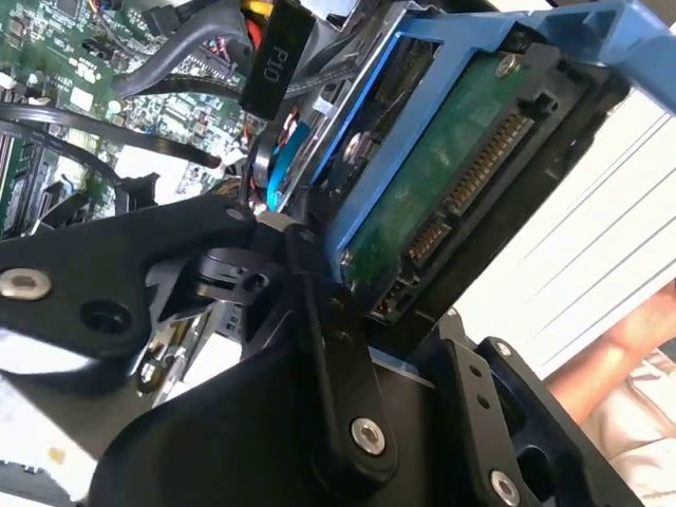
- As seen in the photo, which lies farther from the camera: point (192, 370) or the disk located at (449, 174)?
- point (192, 370)
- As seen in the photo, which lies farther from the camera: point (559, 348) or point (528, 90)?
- point (559, 348)
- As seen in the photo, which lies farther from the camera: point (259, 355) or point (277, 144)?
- point (277, 144)
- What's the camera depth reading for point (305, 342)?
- 8.0 cm
